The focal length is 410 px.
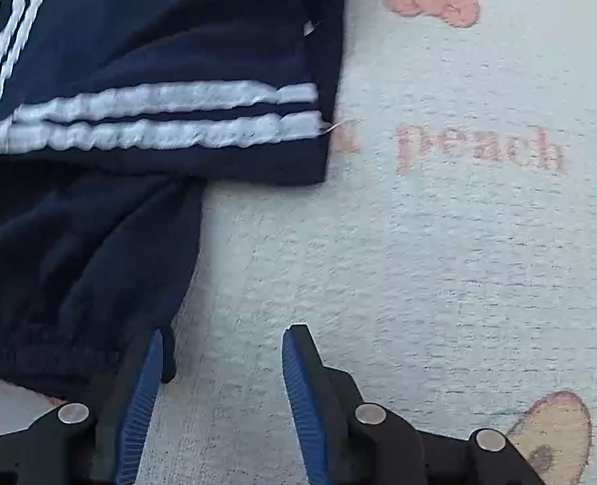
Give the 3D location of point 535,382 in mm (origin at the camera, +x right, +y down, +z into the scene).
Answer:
(91, 51, 129)

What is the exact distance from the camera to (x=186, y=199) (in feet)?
0.481

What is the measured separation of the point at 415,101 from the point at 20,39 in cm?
21.4

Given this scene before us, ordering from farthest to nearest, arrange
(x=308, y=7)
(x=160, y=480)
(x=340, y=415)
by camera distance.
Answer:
(x=308, y=7)
(x=160, y=480)
(x=340, y=415)

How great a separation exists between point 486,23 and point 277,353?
19.2 centimetres

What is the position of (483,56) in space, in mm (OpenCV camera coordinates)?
(94, -88, 172)

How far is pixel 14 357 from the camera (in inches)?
4.99

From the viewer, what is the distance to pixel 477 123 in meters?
0.160

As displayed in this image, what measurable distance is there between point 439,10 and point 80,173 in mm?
192

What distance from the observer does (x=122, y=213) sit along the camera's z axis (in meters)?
0.143

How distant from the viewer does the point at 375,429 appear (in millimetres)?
75

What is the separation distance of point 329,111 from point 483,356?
109 mm

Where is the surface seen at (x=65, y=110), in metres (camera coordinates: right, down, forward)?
(-0.099, -0.058, 0.151)

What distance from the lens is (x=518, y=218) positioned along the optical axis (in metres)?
0.148

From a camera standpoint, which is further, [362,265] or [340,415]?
[362,265]

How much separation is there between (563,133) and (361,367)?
143 millimetres

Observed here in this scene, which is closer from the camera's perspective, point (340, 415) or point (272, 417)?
point (340, 415)

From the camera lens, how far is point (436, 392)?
0.423 ft

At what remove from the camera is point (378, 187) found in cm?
15.0

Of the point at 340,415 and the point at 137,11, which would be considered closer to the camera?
the point at 340,415

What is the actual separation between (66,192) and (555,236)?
7.92 inches

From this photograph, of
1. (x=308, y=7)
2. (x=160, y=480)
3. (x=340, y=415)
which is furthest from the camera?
(x=308, y=7)

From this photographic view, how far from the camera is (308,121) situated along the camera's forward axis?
0.502ft
